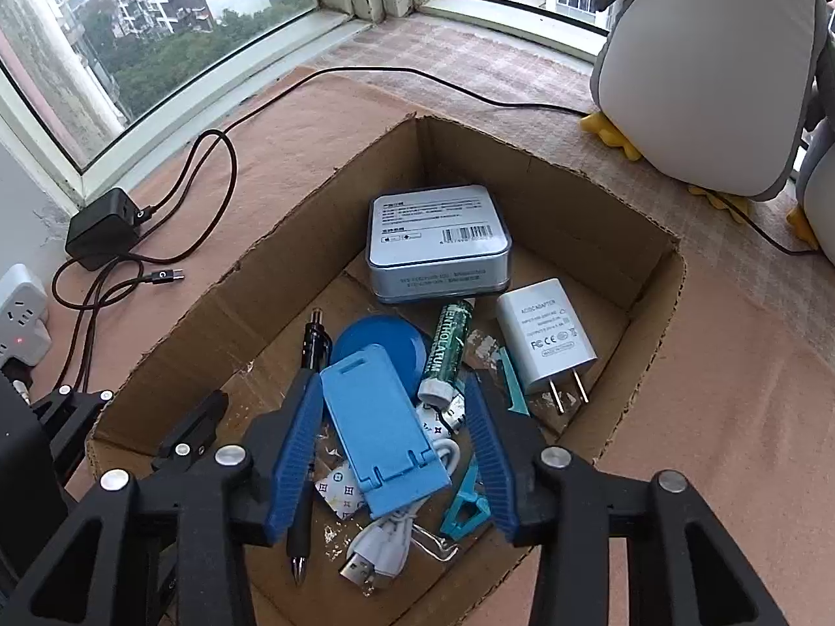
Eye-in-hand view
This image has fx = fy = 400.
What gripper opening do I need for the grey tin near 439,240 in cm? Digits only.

7.0

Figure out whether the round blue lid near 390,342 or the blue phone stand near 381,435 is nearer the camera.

blue phone stand

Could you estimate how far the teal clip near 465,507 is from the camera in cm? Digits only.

15.6

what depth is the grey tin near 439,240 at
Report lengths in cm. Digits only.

18.9

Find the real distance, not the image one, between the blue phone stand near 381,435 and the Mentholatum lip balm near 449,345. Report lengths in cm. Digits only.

5.2

